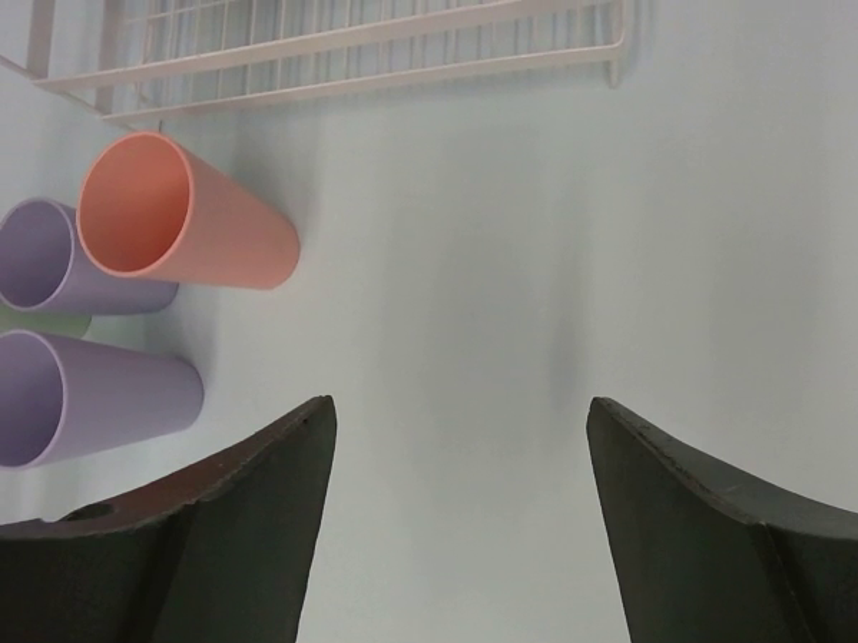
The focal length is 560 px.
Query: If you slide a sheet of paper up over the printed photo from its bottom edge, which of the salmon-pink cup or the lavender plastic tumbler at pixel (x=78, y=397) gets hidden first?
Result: the lavender plastic tumbler
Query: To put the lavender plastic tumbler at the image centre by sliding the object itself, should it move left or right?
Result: right
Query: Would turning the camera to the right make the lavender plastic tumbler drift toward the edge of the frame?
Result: yes
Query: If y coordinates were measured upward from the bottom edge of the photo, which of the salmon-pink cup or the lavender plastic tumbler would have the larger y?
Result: the salmon-pink cup
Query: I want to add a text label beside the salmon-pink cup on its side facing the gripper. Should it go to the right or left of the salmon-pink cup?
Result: right
